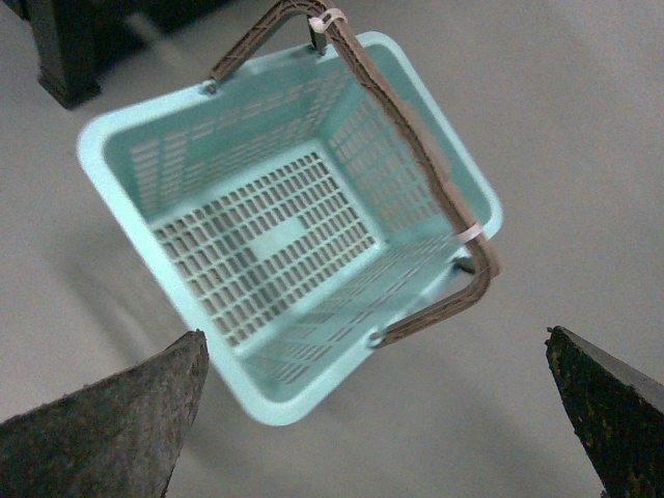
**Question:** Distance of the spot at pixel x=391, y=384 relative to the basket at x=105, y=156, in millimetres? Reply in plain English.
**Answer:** The basket at x=105, y=156 and the spot at pixel x=391, y=384 are 437mm apart.

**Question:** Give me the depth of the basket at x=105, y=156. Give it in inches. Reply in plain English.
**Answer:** The estimated depth of the basket at x=105, y=156 from the camera is 12.3in.

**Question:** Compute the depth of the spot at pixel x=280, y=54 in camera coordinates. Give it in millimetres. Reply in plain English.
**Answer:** The spot at pixel x=280, y=54 lies at roughly 389mm from the camera.

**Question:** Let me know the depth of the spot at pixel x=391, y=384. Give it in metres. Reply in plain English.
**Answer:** The depth of the spot at pixel x=391, y=384 is 0.564m.

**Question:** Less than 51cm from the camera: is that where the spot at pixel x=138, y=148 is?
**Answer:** Yes

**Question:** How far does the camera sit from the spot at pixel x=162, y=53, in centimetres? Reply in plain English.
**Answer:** Along the camera's viewing axis, the spot at pixel x=162, y=53 is 50.5cm out.

